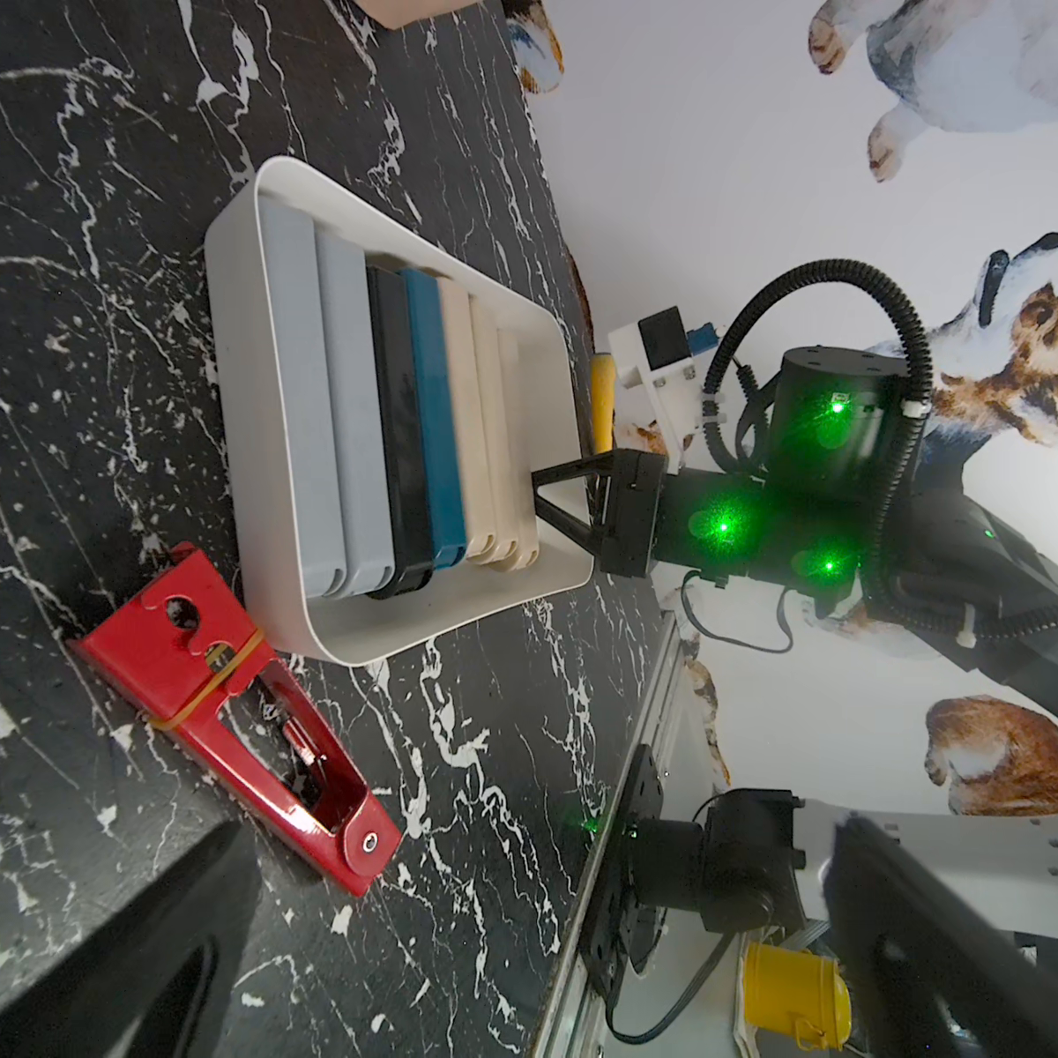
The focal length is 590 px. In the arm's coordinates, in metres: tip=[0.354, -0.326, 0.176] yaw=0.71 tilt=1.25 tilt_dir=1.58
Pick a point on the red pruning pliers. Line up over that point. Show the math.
Red pruning pliers: at (160, 653)
Spot straight below the gripper: (30, 807)
Offset right in the image ≈ 0.015 m
Offset up in the image ≈ 0.041 m
Image right, in the arm's axes = (cos(yaw), sin(yaw)) = (cos(0.71), sin(0.71)) = (0.758, 0.652)
Image up, in the arm's axes = (-sin(yaw), cos(yaw)) = (-0.652, 0.758)
Move = offset right × image right + offset up × image up = 0.015 × (0.758, 0.652) + 0.041 × (-0.652, 0.758) = (-0.015, 0.041) m
Target = tip + move = (0.354, -0.326) + (-0.015, 0.041) = (0.339, -0.285) m
Length of the move = √((-0.015)² + 0.041²) = 0.044 m
Lined up before the move (within 0.02 m)? 0.044 ≥ 0.02, so no
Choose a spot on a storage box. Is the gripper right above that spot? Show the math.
Storage box: at (451, 621)
Spot straight below the gripper: (30, 807)
Offset right in the image ≈ 0.143 m
Offset up in the image ≈ 0.070 m
Image right, in the arm's axes = (cos(yaw), sin(yaw)) = (cos(0.71), sin(0.71)) = (0.758, 0.652)
Image up, in the arm's axes = (-sin(yaw), cos(yaw)) = (-0.652, 0.758)
Move = offset right × image right + offset up × image up = 0.143 × (0.758, 0.652) + 0.070 × (-0.652, 0.758) = (0.063, 0.146) m
Target = tip + move = (0.354, -0.326) + (0.063, 0.146) = (0.417, -0.180) m
Length of the move = √(0.063² + 0.146²) = 0.159 m
Lined up (within 0.02 m)? 0.159 ≥ 0.02, so no
